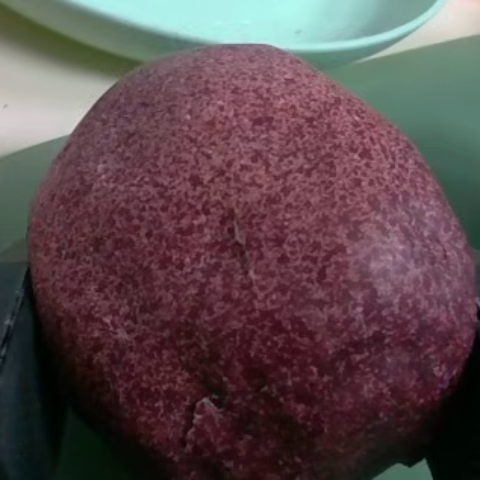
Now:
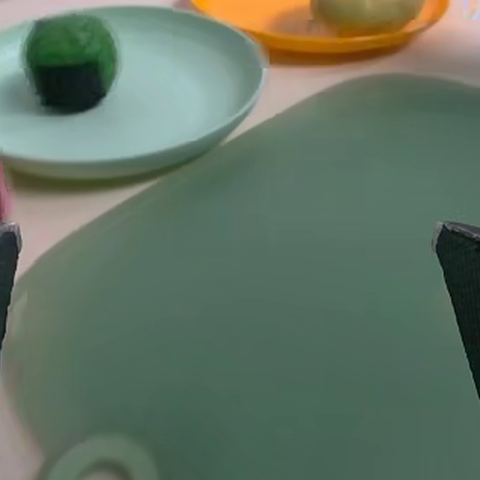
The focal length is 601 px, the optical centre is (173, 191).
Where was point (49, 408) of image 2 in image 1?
out of view
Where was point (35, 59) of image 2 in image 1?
out of view
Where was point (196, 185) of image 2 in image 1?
hidden
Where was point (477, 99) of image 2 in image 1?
out of view
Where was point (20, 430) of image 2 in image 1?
out of view
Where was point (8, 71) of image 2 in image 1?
out of view
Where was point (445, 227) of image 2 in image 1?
on the gripper
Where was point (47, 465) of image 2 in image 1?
out of view
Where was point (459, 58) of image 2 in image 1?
out of view
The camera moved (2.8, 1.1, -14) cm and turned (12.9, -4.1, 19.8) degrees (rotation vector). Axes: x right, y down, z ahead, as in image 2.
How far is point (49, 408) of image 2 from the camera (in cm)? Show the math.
In image 1: out of view, so can't triangulate
Estimated depth ≈ 20.3 cm
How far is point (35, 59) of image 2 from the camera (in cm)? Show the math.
In image 1: out of view, so can't triangulate
Estimated depth ≈ 34.3 cm
